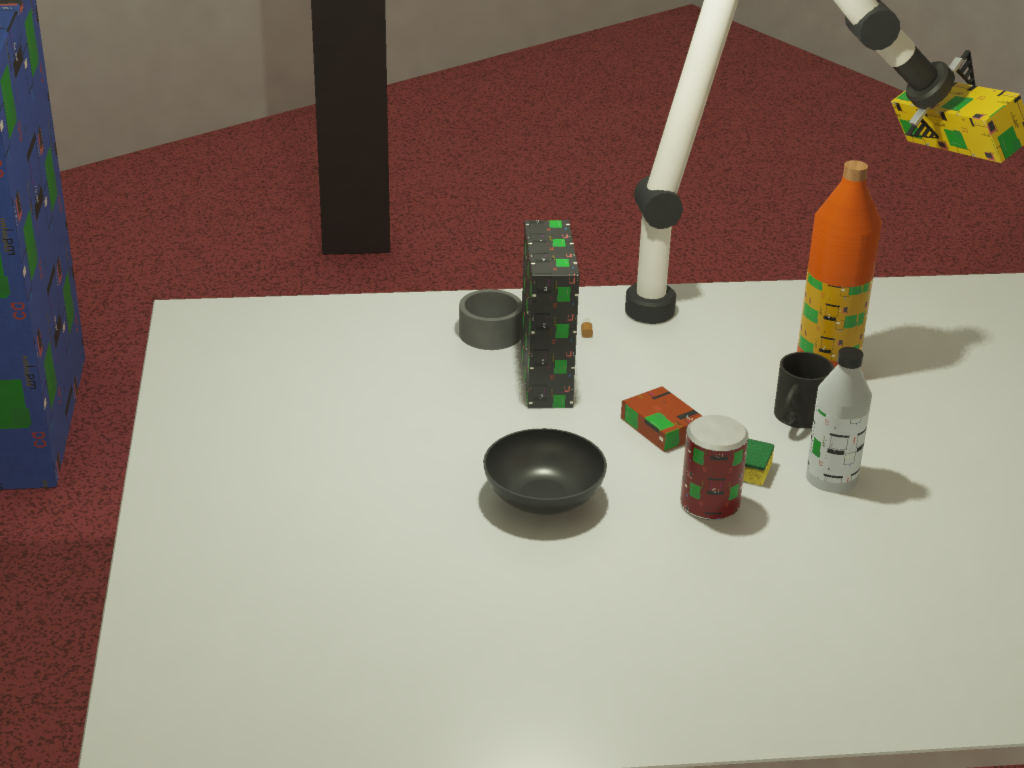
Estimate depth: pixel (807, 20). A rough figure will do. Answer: Close to 513cm.
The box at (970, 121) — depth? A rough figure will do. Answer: It's about 226cm away.
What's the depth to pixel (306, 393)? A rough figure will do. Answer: 221cm, roughly.
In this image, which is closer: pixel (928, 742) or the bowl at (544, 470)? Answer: It's pixel (928, 742).
